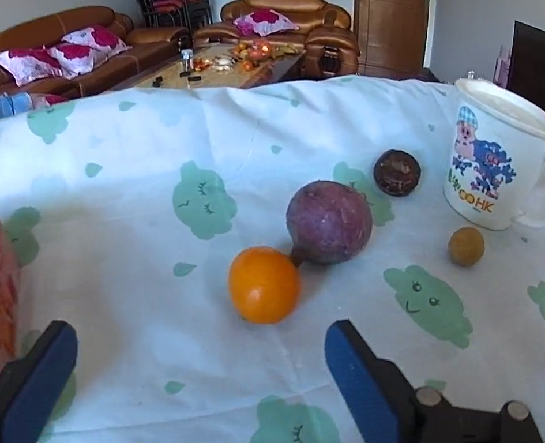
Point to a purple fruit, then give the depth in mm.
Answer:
[328, 221], 185 mm

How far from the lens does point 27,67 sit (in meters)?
1.661

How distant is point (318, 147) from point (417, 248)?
0.112 m

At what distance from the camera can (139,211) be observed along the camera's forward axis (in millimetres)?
241

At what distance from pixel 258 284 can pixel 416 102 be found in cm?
26.2

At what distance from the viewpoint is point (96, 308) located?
17.3 cm

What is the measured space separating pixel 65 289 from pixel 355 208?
0.173m

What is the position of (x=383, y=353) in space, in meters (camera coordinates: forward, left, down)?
(0.166, -0.059, 0.066)

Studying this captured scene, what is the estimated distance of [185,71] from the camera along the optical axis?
166.9cm

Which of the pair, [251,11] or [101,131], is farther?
[251,11]

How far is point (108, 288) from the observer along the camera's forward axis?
18.5 cm

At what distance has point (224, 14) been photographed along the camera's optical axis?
331.0 cm

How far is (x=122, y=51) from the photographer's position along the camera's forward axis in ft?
8.312

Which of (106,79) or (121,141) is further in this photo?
(106,79)

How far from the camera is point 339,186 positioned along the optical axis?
0.194 meters

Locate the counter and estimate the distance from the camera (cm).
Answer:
(151, 412), 13.2 cm

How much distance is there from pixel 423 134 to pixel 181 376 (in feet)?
0.951

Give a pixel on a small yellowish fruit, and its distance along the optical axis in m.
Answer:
[465,246], 0.213 m

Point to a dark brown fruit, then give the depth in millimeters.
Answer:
[395, 173], 271 millimeters

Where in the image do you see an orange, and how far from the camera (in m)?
(264,285), 0.162 m

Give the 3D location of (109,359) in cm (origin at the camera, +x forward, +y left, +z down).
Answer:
(15.0, 7.7, 6.8)
